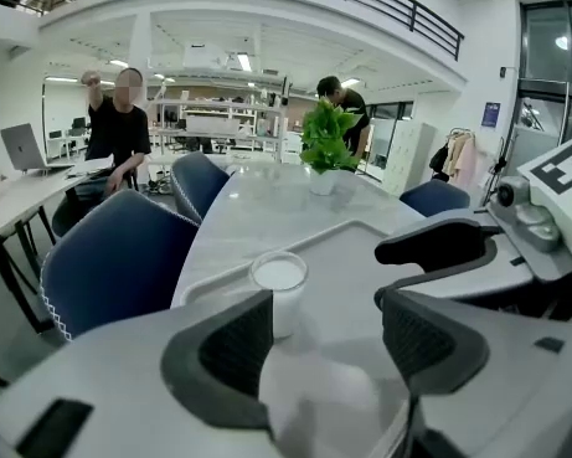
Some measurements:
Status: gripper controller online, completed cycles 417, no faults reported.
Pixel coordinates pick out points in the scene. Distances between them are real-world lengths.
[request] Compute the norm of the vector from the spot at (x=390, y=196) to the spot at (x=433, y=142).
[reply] roughly 392.5 centimeters
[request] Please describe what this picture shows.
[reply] The picture shows a gripper's jaws near a whitish cup on a tray on a table, with a potted green plant, dark blue chairs and two people in dark clothing in the background.
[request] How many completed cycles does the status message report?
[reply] 417 cycles
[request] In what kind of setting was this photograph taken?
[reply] The photograph was taken indoors, in what appears to be an open office or workshop space.
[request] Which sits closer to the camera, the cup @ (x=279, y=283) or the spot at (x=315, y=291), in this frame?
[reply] the cup @ (x=279, y=283)
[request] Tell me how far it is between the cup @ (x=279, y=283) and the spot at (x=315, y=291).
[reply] roughly 13.3 centimeters
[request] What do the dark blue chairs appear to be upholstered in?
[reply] The chairs appear to be upholstered in leather or a similar material.
